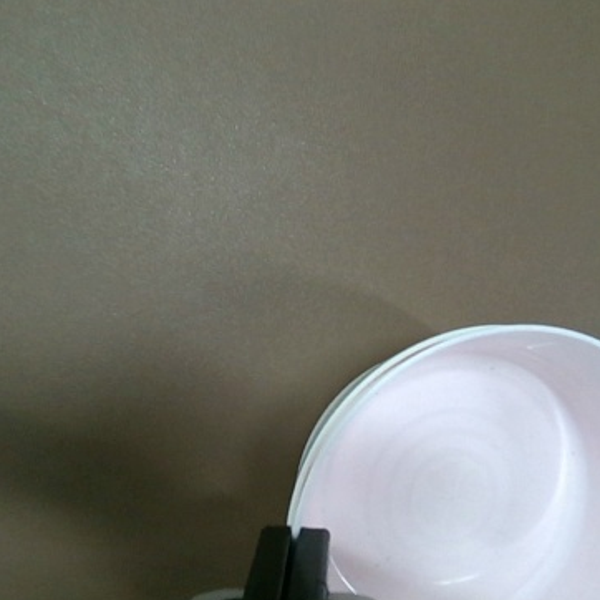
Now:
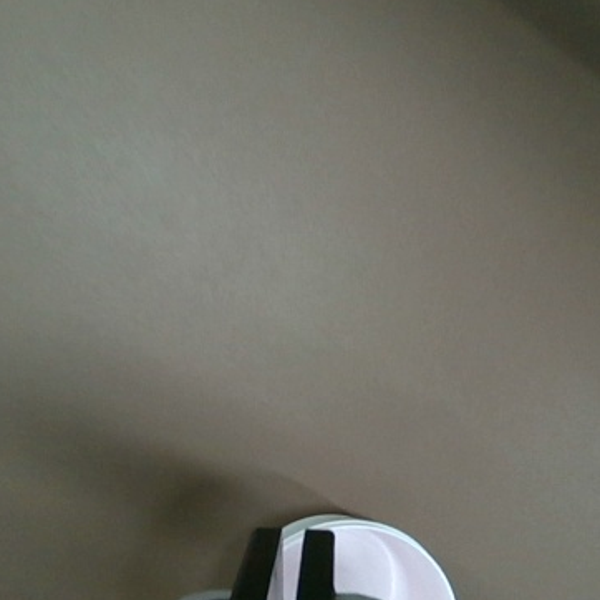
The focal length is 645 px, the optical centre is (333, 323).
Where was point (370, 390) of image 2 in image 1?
[484, 149]
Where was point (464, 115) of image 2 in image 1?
out of view
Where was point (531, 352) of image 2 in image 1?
out of view
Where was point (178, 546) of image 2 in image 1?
[194, 408]
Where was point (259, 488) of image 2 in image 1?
[320, 310]
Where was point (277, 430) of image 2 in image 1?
[343, 213]
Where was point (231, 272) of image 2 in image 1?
out of view
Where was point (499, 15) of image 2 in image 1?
out of view
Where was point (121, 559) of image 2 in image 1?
[101, 433]
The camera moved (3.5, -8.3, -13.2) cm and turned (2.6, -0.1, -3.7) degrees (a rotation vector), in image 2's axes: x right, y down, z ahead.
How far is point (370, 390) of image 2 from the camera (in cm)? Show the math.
Same point in image 1: (484, 149)
Lens distortion: small
Corrected for the turn = (484, 149) rotated by (-2.6, 0.1, 3.7) degrees = (493, 190)
Disparity in y = 190 − 390 = -200 px
Pixels from centre = 190 − 323 = -133 px
Depth = (focal length × move down − pixels from centre × move ahead) ÷ disparity = (645 × (-8.3) − (-133) × (-13.2)) ÷ (-200) = (-5353.5 − 1755.6) ÷ (-200) = -7109.1 ÷ (-200) = 35.5 cm
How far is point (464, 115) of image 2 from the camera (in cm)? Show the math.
Same point in image 1: out of view, so can't triangulate
Depth by eye ≈ 36.1 cm
